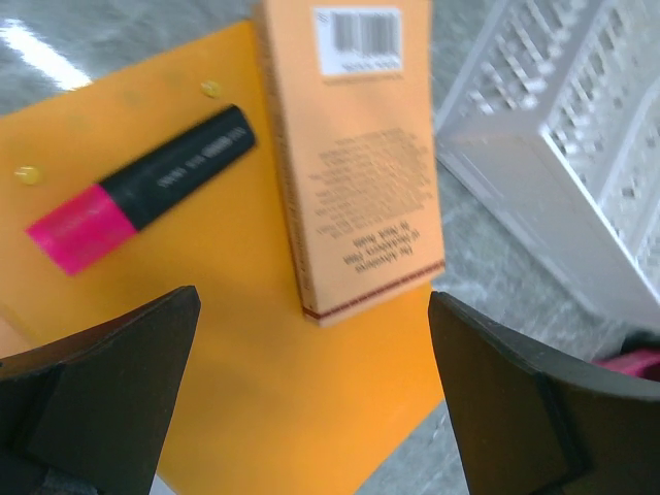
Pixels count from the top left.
**From this vantage point, how far off is pixel (550, 261)? Report lengths in m.**
0.372 metres

**Who's farther from the camera here, pixel (216, 392) or pixel (624, 375)?**
pixel (216, 392)

**Relative to pixel (397, 278), how far back does pixel (402, 341) sit? Report lengths in m.**
0.043 metres

